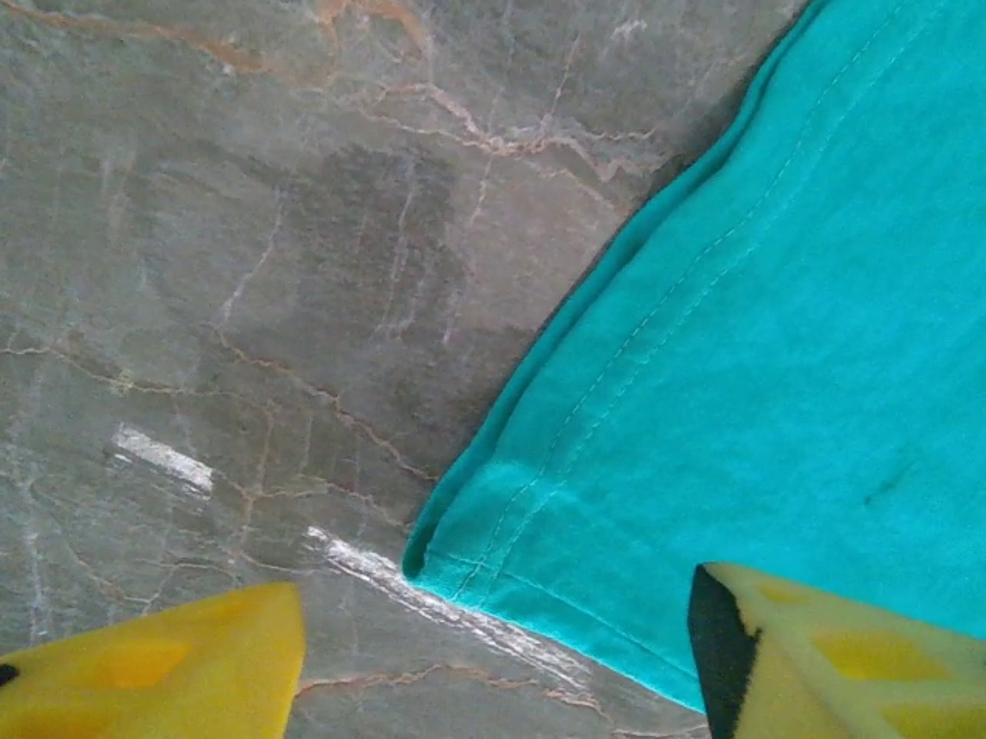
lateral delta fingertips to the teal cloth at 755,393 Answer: right: 56mm
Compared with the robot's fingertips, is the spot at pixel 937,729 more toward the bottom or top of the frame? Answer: bottom
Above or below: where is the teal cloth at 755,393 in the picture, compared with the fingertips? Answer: above
